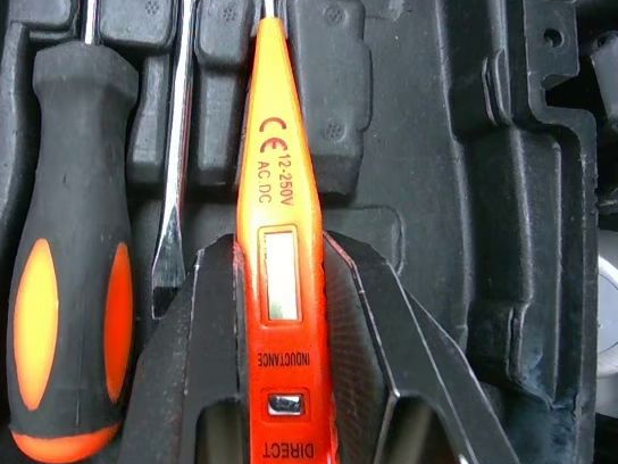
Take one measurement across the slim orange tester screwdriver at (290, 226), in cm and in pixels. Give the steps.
Physical size ≈ 1.8 cm
Edge pixels: (236, 230), (323, 224)
Size in pixels = √((323 − 236)² + (230 − 224)²) = 87 px
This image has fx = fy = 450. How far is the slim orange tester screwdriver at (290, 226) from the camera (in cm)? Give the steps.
Depth = focal length × physical size ÷ size in pixels = 450 × 1.8 ÷ 87 = 9.3 cm
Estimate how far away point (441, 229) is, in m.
0.12
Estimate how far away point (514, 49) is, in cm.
11.0
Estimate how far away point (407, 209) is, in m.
0.12
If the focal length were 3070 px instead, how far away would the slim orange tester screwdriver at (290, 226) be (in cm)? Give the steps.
Depth = focal length × physical size ÷ size in pixels = 3070 × 1.8 ÷ 87 = 63.5 cm
